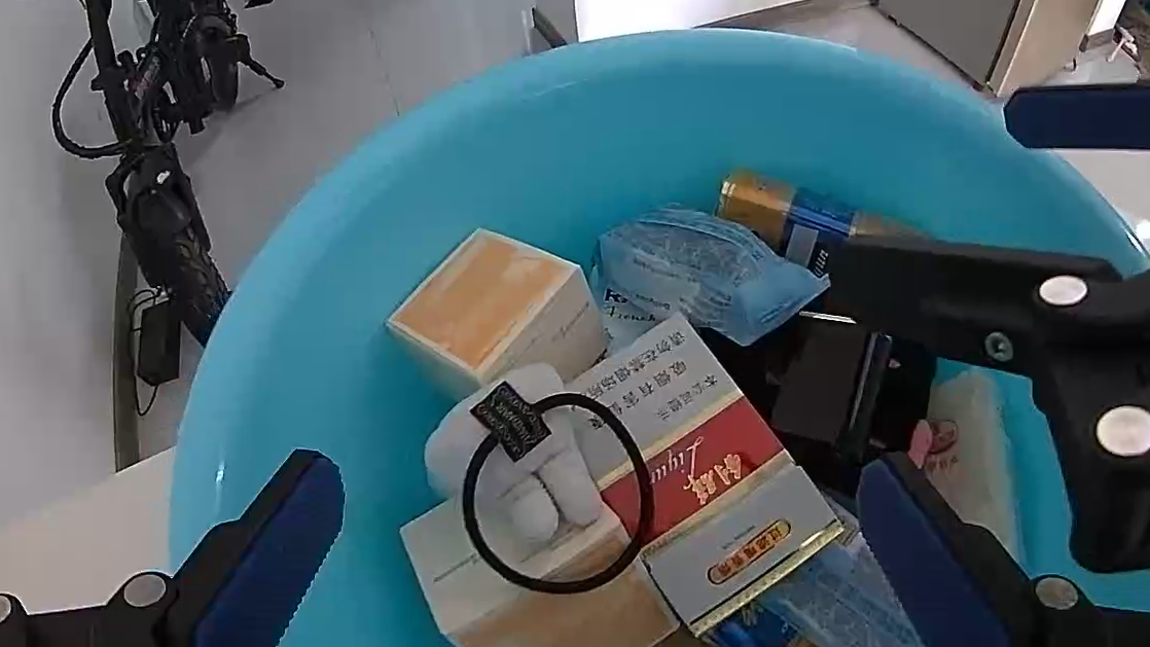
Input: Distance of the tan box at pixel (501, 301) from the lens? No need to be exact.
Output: It's 8 inches away.
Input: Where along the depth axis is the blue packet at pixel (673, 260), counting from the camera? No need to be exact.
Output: The blue packet at pixel (673, 260) sits about 9 inches away.
